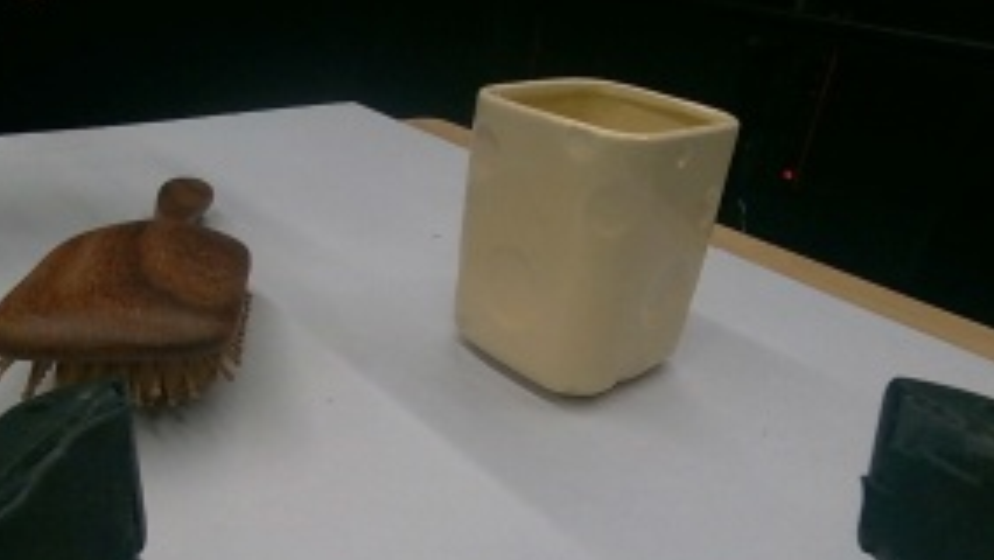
Operator: how big is the cup at (600, 155) lengthwise
[A] 8.2 centimeters [B] 13.5 centimeters
Robot: B
Operator: Is the breadth of the cup at (600, 155) smaller than 20 centimeters?
[A] No [B] Yes
Robot: B
